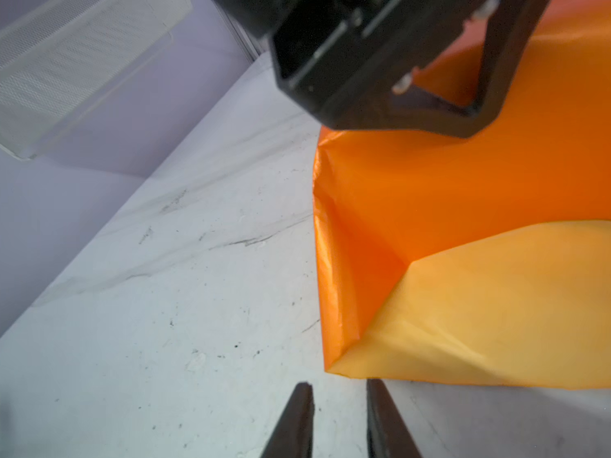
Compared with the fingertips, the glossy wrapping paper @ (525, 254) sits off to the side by 93 millimeters right.
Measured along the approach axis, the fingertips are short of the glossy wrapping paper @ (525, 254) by 58 millimeters.
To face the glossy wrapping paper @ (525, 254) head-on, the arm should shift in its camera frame up.
